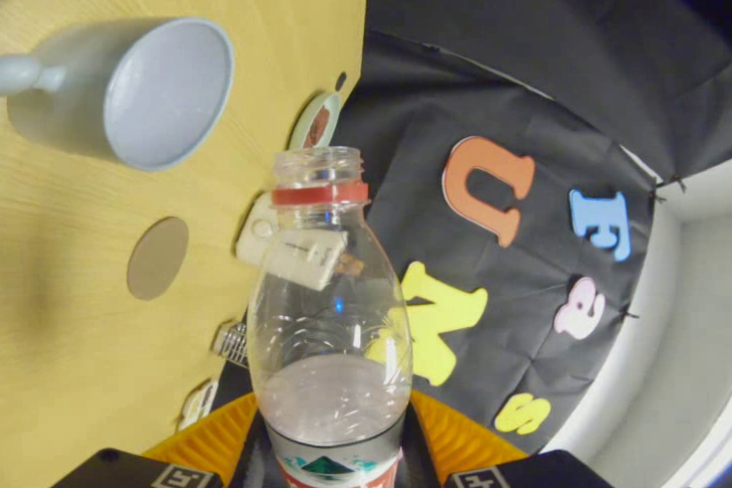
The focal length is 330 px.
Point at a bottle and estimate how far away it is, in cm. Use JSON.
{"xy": [327, 322], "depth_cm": 10.3}
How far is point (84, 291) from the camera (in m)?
0.239
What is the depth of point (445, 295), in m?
0.906
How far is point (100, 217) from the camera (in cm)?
22.9
